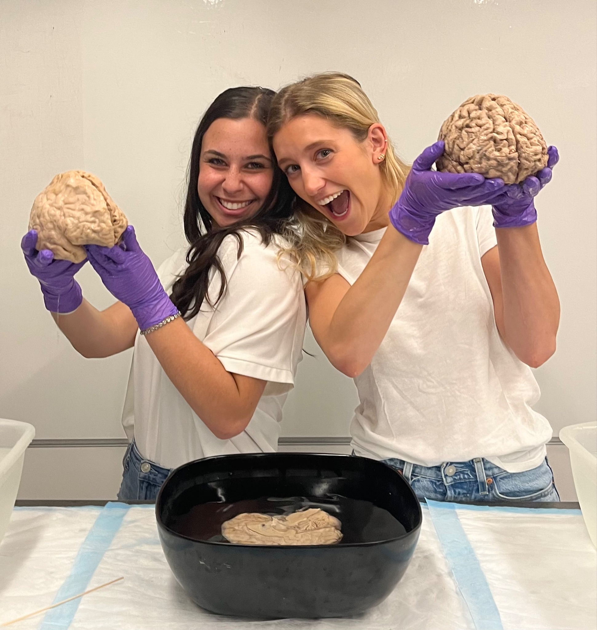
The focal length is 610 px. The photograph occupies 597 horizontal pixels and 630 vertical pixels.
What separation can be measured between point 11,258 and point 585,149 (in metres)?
2.04

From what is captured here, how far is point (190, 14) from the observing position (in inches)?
80.2

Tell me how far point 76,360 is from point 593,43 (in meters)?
2.11

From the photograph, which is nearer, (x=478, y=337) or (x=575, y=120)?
(x=478, y=337)

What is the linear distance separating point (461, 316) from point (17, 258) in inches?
61.8

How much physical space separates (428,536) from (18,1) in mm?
2077

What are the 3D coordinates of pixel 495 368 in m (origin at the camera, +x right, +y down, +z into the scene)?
(0.46, 0.12, 1.42)

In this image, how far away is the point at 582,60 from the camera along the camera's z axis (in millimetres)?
2064

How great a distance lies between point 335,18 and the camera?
204 centimetres

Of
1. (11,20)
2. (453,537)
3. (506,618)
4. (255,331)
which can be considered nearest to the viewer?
(506,618)

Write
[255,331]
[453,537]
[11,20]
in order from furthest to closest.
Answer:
[11,20] > [255,331] > [453,537]

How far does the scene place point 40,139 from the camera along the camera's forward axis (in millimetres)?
2088

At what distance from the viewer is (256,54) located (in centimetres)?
207

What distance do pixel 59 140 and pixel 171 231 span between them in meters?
0.48

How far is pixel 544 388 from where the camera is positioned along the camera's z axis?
222cm

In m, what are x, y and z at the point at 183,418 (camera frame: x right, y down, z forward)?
(-0.27, 0.25, 1.44)

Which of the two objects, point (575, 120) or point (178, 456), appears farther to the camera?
point (575, 120)

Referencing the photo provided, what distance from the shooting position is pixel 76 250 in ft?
3.71

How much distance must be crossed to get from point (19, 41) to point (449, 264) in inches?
64.6

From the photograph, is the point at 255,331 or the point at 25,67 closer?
the point at 255,331

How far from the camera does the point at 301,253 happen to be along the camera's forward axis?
1445mm

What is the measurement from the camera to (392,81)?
209 centimetres

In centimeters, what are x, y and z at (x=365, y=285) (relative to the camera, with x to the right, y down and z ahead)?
(14, -6, 123)
